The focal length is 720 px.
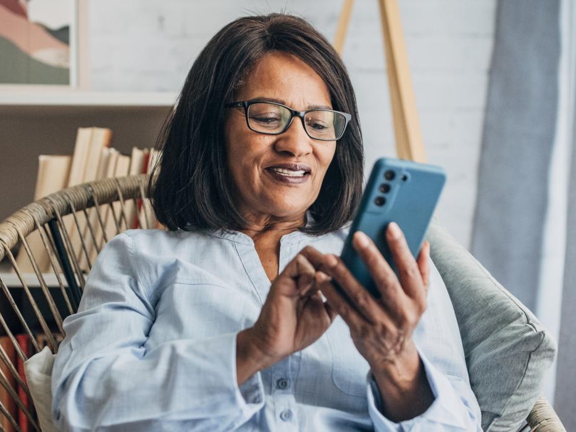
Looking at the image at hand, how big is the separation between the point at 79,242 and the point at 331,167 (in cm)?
68

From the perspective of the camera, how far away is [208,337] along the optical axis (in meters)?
0.84

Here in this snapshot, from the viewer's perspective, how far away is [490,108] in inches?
73.7

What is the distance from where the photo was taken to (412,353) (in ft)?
2.47

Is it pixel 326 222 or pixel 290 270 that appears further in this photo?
pixel 326 222

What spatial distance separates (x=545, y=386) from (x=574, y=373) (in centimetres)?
41

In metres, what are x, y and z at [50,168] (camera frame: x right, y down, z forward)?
(-0.50, -0.10, 1.52)

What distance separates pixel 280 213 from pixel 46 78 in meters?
0.85

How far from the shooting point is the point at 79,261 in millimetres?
1507

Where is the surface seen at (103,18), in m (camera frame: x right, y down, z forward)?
(-0.47, -0.51, 1.86)

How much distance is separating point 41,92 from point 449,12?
3.46 feet

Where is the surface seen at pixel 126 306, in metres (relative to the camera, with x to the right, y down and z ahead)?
(-0.20, 0.11, 0.89)

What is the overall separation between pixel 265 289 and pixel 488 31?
125 centimetres

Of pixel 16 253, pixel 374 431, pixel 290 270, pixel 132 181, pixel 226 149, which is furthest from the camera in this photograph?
pixel 16 253

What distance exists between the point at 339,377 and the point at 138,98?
83cm

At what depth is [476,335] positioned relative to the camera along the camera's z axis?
923 millimetres

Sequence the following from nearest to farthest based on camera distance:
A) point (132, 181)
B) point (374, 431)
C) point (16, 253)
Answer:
point (374, 431), point (132, 181), point (16, 253)

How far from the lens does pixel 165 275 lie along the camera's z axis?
95 centimetres

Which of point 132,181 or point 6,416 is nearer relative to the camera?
point 6,416

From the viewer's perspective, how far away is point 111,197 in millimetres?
1364

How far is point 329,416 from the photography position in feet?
2.75

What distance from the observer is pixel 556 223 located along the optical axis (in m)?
1.73

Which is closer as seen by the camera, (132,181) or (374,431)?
(374,431)
